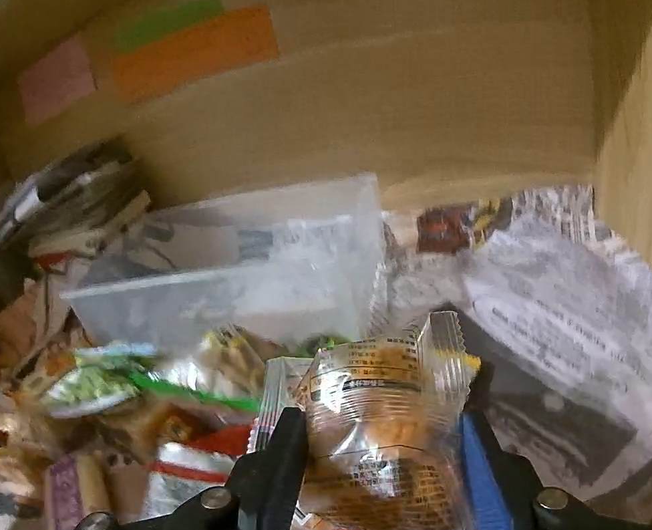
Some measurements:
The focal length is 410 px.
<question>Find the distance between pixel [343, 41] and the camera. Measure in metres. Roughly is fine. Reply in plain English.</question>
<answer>Pixel [343, 41] is at a depth of 0.36m.</answer>
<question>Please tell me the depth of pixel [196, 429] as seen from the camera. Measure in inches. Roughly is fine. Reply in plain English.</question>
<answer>Pixel [196, 429] is at a depth of 8in.</answer>
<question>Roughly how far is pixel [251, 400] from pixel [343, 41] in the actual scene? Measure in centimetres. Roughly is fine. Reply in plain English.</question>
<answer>The estimated distance from pixel [343, 41] to pixel [251, 400] is 34cm.</answer>
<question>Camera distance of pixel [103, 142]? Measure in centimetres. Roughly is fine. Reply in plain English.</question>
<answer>Pixel [103, 142] has a depth from the camera of 46cm.</answer>
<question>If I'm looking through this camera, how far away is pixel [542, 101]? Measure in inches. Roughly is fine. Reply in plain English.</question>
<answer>From the lens, pixel [542, 101] is about 14in away.</answer>
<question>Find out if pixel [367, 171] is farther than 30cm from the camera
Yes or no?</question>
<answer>Yes</answer>
